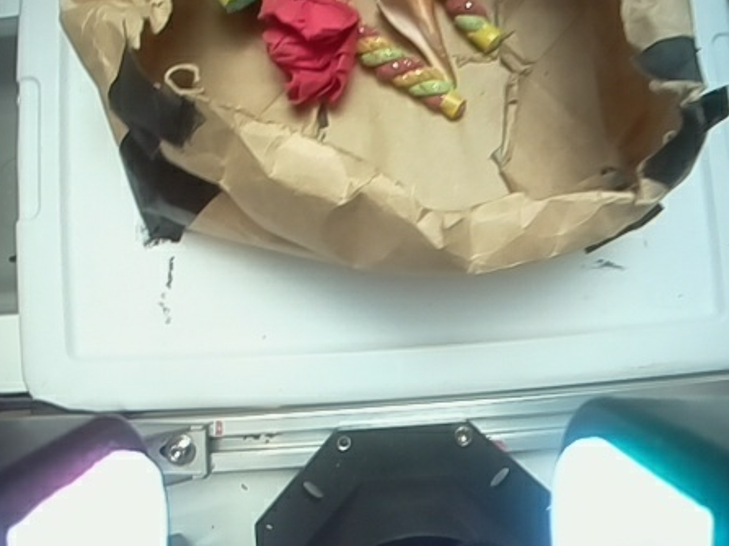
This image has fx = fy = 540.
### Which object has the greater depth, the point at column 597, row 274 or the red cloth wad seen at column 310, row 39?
The point at column 597, row 274.

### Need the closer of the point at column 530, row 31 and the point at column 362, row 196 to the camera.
The point at column 362, row 196.

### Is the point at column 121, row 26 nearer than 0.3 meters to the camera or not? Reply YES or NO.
YES.

